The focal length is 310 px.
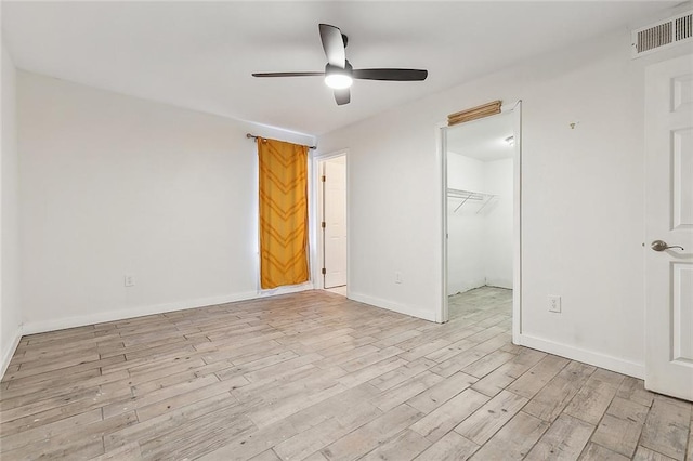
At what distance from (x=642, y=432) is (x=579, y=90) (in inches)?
91.5

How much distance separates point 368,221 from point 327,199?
1.26m

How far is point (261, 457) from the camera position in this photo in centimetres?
143

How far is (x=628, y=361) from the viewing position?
7.23ft

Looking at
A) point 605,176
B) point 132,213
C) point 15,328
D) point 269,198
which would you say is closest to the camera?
point 605,176

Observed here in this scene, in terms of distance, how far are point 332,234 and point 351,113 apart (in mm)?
2114

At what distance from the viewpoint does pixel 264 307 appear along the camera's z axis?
4.06 metres

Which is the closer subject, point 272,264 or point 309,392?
point 309,392

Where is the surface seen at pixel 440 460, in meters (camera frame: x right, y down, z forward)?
(0.43, 1.05, 1.40)

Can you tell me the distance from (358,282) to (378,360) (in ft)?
6.57

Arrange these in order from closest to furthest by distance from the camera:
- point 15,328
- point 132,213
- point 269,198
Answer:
point 15,328 → point 132,213 → point 269,198

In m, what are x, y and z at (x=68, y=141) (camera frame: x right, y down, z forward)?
(-2.92, -0.94, 3.23)

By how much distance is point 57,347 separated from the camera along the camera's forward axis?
271cm

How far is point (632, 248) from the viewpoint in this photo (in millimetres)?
2199

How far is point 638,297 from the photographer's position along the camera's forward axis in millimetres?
2178

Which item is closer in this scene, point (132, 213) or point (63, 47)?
point (63, 47)

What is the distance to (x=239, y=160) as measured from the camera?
4.43 metres

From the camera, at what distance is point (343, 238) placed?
5.55 meters

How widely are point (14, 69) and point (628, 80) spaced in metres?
5.18

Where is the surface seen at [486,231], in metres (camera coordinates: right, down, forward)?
(2.60, 0.01, 5.70)

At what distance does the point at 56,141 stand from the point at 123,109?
2.39ft

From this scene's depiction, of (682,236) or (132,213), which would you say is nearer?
(682,236)

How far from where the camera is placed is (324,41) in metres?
1.99
